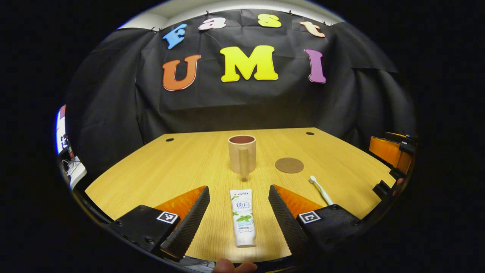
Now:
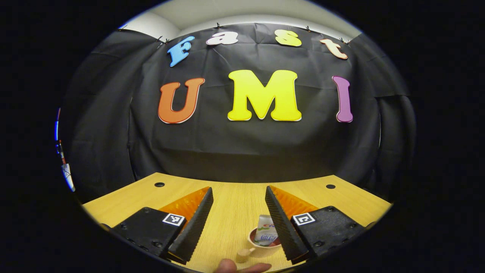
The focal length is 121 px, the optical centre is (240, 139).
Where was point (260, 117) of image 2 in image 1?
[246, 78]
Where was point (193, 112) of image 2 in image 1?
[194, 79]
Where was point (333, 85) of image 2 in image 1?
[306, 55]
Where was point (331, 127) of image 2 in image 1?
[304, 85]
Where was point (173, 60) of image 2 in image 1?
[170, 44]
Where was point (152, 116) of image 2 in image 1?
[158, 87]
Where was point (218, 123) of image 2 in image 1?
[215, 85]
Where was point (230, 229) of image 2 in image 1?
[229, 149]
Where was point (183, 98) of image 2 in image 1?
[184, 70]
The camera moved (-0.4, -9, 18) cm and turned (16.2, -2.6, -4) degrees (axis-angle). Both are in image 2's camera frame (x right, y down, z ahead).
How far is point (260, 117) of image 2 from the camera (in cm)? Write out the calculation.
In image 1: (246, 78)
Lens distortion: too large to triangulate
Estimated depth ≈ 48.9 cm
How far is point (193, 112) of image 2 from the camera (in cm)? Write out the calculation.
In image 1: (194, 79)
Lens distortion: too large to triangulate
Estimated depth ≈ 51.6 cm
